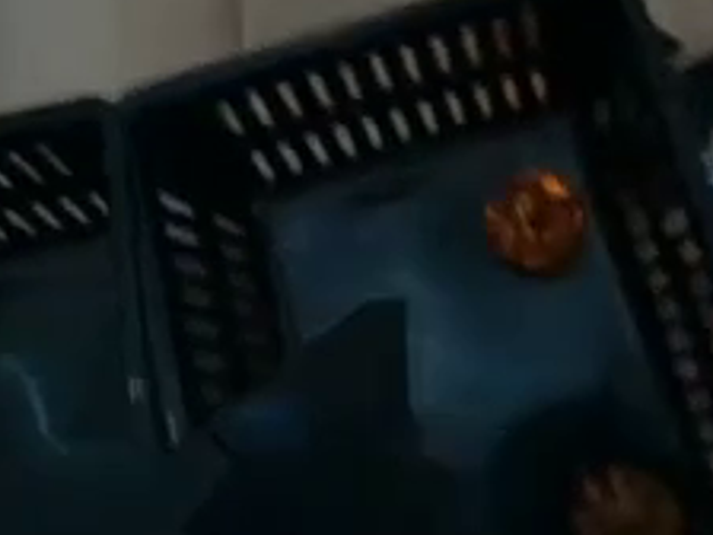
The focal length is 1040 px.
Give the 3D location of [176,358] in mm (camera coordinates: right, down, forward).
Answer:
(-34, 17, 210)

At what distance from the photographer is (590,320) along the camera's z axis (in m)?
0.244

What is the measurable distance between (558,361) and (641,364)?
1.9 centimetres

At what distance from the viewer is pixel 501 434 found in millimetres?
243

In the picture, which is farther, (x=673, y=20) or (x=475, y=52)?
(x=673, y=20)

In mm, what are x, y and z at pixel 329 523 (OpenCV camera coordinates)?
(-2, 18, 75)

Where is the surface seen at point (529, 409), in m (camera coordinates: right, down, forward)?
(0.041, 0.033, 0.243)

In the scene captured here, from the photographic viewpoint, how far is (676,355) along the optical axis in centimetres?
22.8

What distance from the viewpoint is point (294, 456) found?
73mm

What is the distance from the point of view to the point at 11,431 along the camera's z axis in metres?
0.265

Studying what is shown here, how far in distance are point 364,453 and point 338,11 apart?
205 millimetres

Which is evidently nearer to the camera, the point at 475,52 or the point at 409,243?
the point at 475,52

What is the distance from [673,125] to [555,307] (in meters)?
0.064

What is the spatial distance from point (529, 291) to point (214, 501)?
18.8 centimetres

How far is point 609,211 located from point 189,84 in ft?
0.331

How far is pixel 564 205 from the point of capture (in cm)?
24.1

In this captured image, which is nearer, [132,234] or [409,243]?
[132,234]

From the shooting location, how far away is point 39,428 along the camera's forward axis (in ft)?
0.864

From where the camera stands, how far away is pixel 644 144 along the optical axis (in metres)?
0.211

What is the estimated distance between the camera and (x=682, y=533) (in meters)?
0.229

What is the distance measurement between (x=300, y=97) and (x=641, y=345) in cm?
9.7
